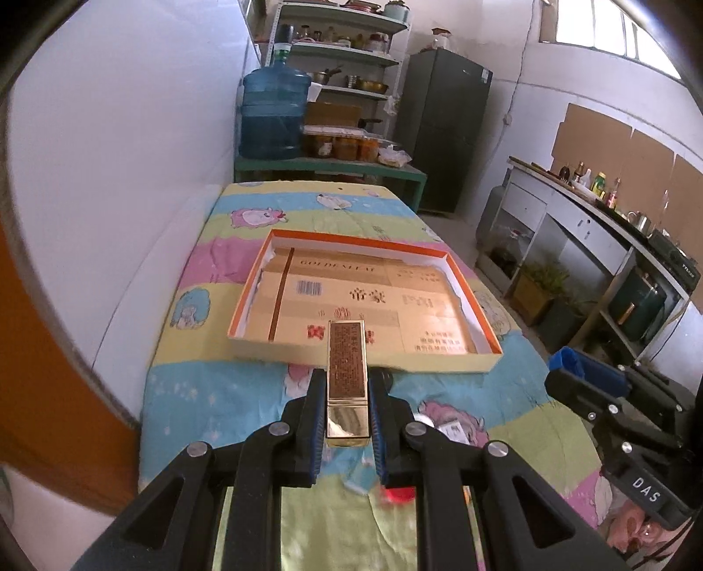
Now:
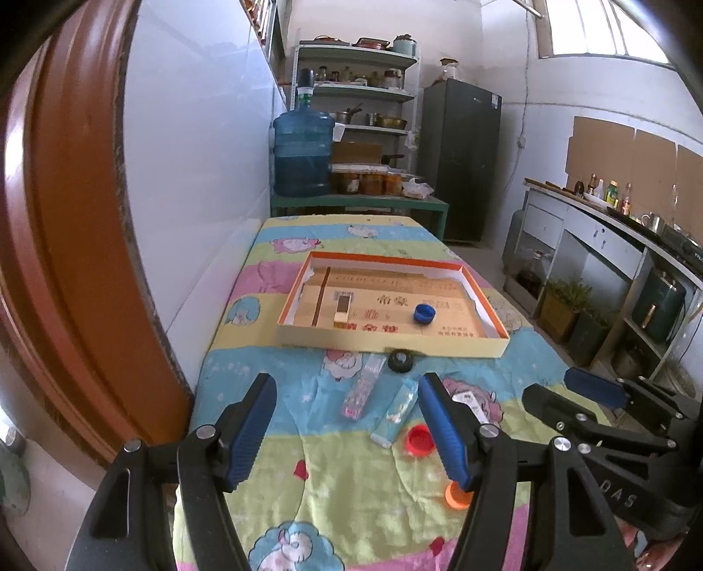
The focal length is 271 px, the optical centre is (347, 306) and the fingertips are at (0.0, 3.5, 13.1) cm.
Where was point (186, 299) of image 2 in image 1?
[121, 298]
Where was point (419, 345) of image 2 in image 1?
[399, 358]
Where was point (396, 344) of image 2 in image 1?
[371, 357]
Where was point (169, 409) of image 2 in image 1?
[108, 449]
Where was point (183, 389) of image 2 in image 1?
[126, 421]
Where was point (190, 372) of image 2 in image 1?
[131, 398]
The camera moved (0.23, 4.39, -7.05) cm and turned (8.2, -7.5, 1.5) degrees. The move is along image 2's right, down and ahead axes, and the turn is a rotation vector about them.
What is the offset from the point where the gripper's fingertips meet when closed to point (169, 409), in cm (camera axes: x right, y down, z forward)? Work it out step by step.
Match in image 1: (108, 449)
Lens distortion: too large to triangulate
Depth ≈ 20.3 cm
Right of the camera ≈ -17.0 cm
Down from the camera ≈ 9.8 cm
From the fingertips = (right, down, depth) − fingertips = (-17.0, 9.8, 20.3) − (0.0, 3.5, 13.1) = (-17.0, 6.3, 7.2) cm
Would the fingertips close on that exact spot? no
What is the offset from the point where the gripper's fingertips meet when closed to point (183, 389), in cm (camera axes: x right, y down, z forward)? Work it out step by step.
Match in image 1: (126, 421)
Lens distortion: too large to triangulate
Depth ≈ 23.7 cm
Right of the camera ≈ -17.2 cm
Down from the camera ≈ 8.7 cm
From the fingertips = (right, down, depth) − fingertips = (-17.2, 8.7, 23.7) − (0.0, 3.5, 13.1) = (-17.2, 5.2, 10.6) cm
Would the fingertips close on that exact spot? no
